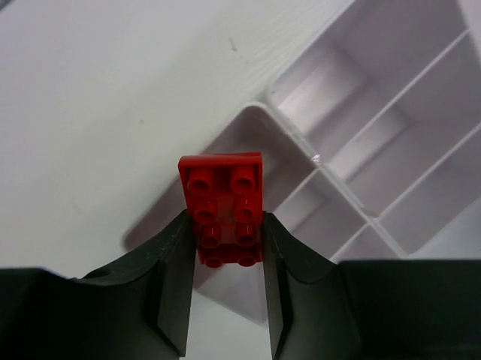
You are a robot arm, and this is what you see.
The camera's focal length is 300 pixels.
For my lab report, what is the width of the red lego at (222,196)?
Answer:
~3.3 cm
distance camera the red lego at (222,196)
Answer:
~12.6 cm
